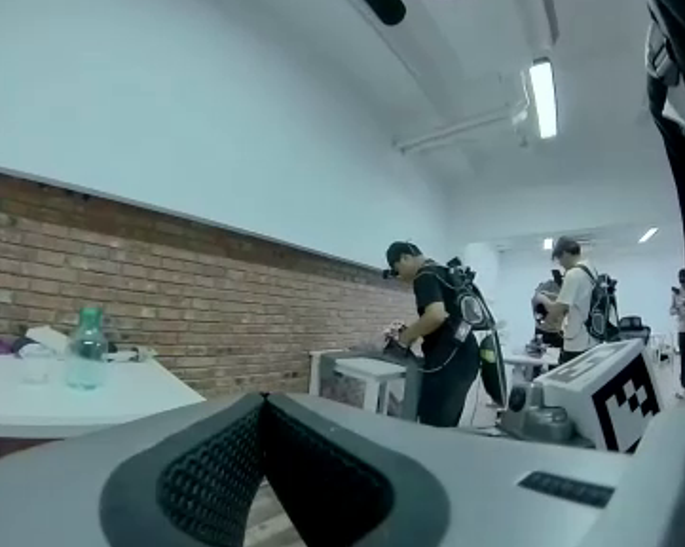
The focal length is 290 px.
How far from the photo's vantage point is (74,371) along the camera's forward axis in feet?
1.87

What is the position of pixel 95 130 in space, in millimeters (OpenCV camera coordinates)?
(-933, -572, 774)

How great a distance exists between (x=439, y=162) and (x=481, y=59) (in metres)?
2.19

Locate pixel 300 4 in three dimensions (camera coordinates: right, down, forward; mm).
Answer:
(-174, -1913, 1583)

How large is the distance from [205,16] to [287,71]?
66.0cm

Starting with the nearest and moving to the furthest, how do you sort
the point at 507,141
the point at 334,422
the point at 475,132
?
the point at 334,422, the point at 475,132, the point at 507,141

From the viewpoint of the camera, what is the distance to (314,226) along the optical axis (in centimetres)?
184.7

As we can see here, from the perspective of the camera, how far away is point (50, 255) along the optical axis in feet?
2.44

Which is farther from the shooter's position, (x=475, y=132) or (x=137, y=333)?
(x=475, y=132)

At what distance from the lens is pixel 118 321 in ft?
3.21

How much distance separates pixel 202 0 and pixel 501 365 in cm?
267.2

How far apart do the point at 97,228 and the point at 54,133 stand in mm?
431

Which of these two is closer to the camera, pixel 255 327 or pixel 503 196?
pixel 255 327

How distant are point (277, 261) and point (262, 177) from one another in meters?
0.53

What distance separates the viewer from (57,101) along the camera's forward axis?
0.63 m

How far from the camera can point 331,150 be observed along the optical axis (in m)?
2.04

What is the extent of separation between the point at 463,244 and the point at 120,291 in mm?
4282

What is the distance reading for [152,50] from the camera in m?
0.94

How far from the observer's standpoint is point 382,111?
9.198ft

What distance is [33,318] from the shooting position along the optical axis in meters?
0.69

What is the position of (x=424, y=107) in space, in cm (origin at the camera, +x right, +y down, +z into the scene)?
(91.6, -168.4, 279.5)

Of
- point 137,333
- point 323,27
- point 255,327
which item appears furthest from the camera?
point 323,27

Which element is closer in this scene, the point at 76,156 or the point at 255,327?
the point at 76,156
